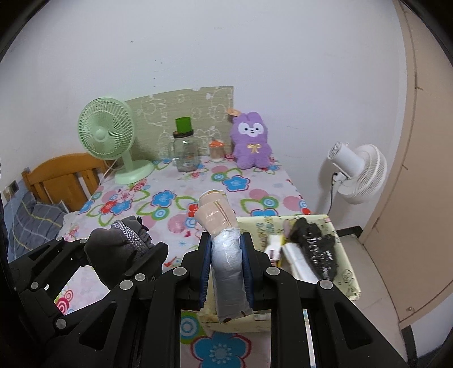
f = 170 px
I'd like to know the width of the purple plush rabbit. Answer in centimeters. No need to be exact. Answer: 13 centimeters
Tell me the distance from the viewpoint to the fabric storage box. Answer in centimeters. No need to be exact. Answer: 26 centimeters
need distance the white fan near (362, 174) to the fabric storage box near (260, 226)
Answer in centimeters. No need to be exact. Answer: 59 centimeters
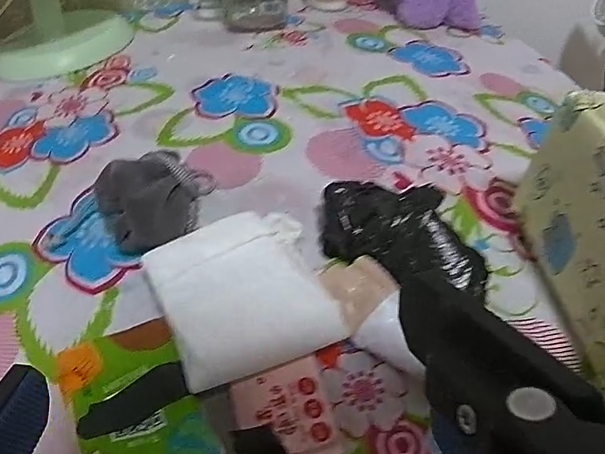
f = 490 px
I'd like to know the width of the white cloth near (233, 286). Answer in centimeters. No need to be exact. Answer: 7 centimeters
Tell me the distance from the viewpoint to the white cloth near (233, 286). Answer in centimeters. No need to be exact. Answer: 21 centimeters
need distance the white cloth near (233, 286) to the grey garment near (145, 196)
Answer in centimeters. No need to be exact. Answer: 8 centimeters
